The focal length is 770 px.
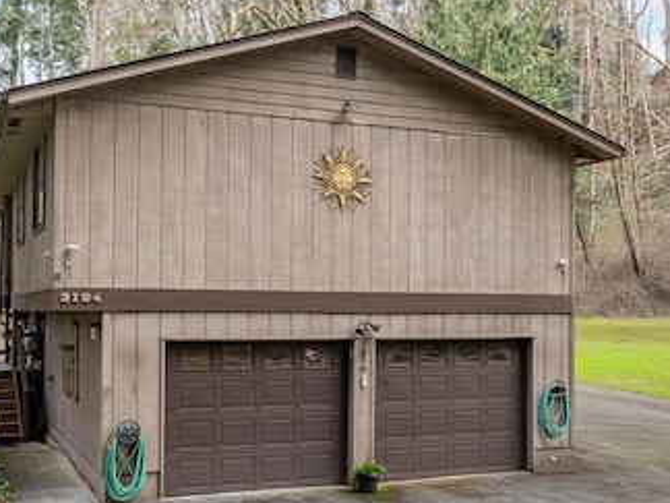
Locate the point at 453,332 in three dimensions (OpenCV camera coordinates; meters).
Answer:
(1.58, 1.08, 10.17)

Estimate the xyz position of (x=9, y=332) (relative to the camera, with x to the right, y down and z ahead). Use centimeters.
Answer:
(-705, 177, 1664)

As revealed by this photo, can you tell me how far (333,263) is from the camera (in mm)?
9733

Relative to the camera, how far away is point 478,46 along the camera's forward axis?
22609mm

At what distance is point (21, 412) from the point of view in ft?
42.5

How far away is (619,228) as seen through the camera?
33.4m

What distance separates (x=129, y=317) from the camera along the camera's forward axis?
8769 millimetres

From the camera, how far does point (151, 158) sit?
9.05 meters

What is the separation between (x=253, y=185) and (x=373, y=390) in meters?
3.01

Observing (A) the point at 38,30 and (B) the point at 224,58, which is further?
(A) the point at 38,30

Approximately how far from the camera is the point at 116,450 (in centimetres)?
848

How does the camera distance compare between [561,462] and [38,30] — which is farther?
[38,30]

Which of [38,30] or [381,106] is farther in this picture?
[38,30]

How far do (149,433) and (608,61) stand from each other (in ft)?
100

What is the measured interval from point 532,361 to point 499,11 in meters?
15.5

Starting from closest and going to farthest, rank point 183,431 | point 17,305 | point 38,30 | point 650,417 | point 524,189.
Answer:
point 183,431, point 524,189, point 17,305, point 650,417, point 38,30

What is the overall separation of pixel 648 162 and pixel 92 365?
30568mm

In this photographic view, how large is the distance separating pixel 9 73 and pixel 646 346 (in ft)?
72.6

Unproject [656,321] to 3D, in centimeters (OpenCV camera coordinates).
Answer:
(1147, 254, 2733)

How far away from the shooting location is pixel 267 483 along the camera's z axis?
9.32 metres

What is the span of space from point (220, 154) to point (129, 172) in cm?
110

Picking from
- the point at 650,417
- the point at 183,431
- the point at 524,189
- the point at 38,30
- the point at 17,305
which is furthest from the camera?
the point at 38,30

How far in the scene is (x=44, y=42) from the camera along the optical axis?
87.1 ft
